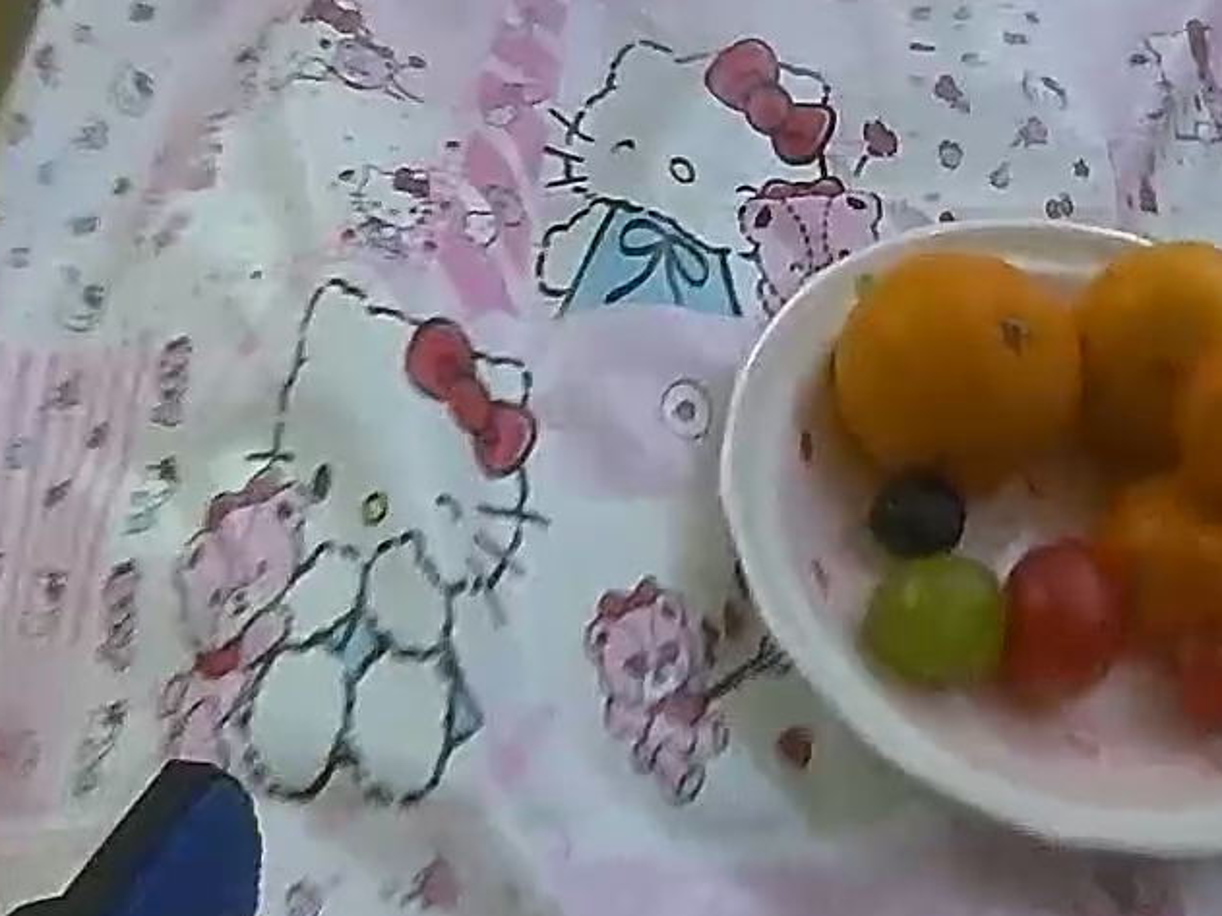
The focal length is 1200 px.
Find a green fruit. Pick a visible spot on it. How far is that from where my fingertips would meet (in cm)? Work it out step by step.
Where the fingertips would meet: pixel (754, 750), depth ≈ 13.1 cm
Green fruit: pixel (938, 614), depth ≈ 26.7 cm
Forward = object depth - fingertip depth = 26.7 - 13.1 = 13.6 cm
Right of the fingertips ≈ 4.1 cm
Down from the fingertips ≈ 0.5 cm
Straight-line distance = sqrt(forward^2 + right^2 + down^2) = sqrt(13.6^2 + 4.1^2 + 0.5^2) = 14.2 cm
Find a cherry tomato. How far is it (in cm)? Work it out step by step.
Location: (1066, 605)
Opposite edges: (1062, 701), (1070, 538)
Size in the image = sqrt((1070 - 1062)^2 + (701 - 538)^2) = 163 px
Real size ≈ 3.9 cm
Distance from the camera = focal length * real size / size in the image = 1200 * 3.9 / 163 = 28.7 cm
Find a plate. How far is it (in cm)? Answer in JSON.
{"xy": [1110, 771], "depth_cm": 26.3}
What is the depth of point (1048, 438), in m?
0.294
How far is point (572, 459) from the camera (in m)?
0.301
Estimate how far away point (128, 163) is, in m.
0.355
